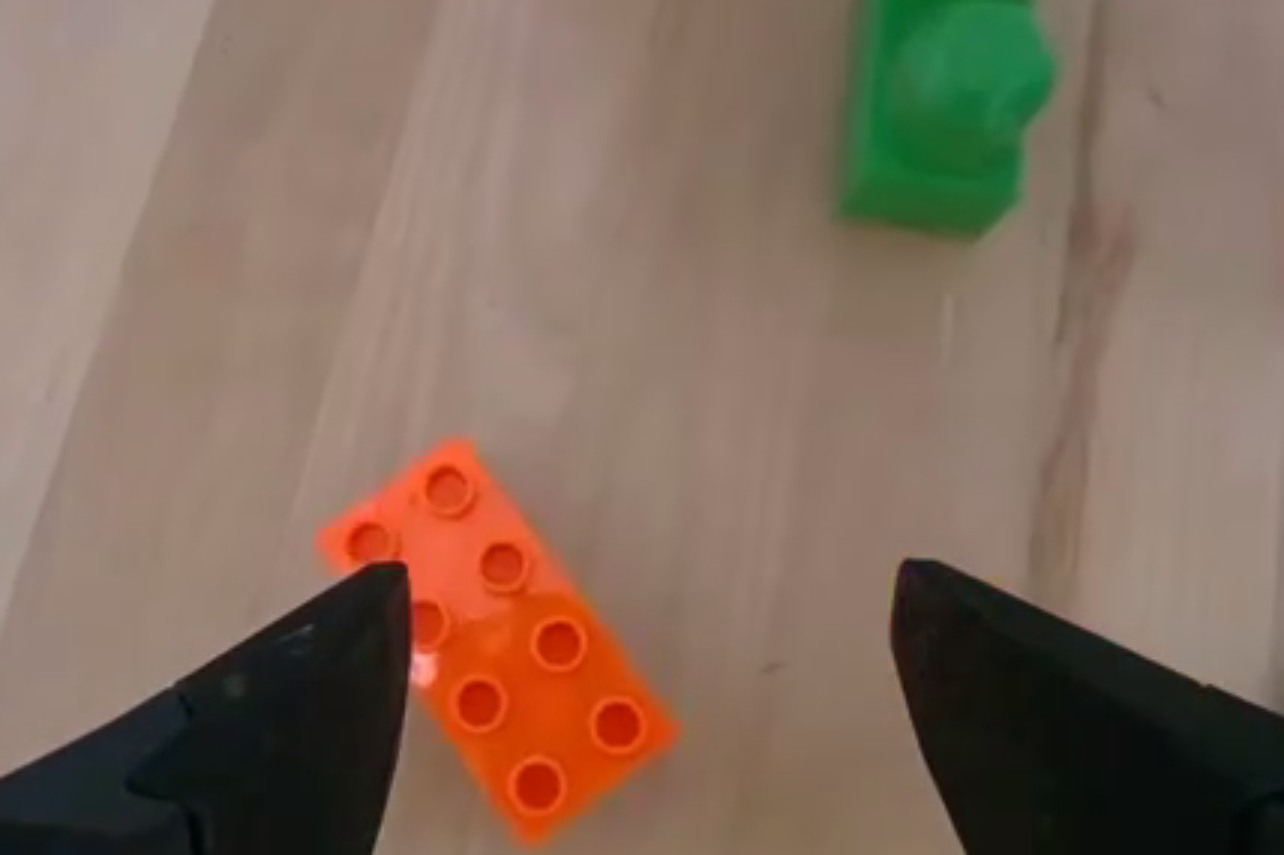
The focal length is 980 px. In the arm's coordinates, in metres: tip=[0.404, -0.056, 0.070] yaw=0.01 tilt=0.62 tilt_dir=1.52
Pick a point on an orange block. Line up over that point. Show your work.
Orange block: pixel (496, 640)
Going straight down, the gripper lands at: (609, 655)
Error right in the picture ≈ -0.018 m
Error up in the picture ≈ 0.003 m
Picture right, in the arm's axes = (cos(yaw), sin(yaw)) = (cos(0.01), sin(0.01)) = (1.000, 0.010)
Picture up, in the arm's axes = (-sin(yaw), cos(yaw)) = (-0.010, 1.000)
Move = error right * picture right + error up * picture up = -0.018 * (1.000, 0.010) + 0.003 * (-0.010, 1.000) = (-0.018, 0.003) m
Target = tip + move = (0.404, -0.056) + (-0.018, 0.003) = (0.386, -0.053) m
Distance to move = sqrt((-0.018)^2 + 0.003^2) = 0.018 m
Lined up already (within 0.02 m)? 0.018 < 0.02, so yes
